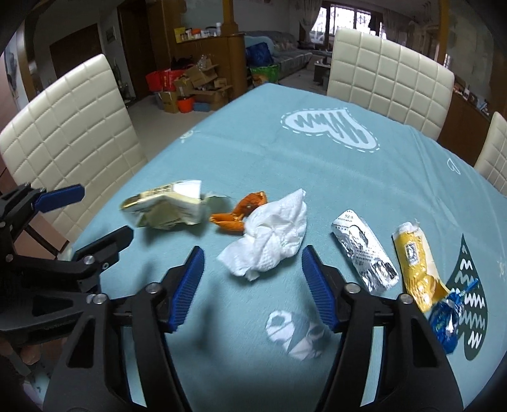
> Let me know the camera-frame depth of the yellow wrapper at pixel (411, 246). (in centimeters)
I'd estimate 12.9 cm.
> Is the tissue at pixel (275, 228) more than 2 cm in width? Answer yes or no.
Yes.
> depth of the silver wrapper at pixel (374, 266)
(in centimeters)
Somewhere near 12.2 cm.
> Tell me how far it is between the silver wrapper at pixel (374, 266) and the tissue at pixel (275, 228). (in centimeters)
Looks like 8.3 cm.
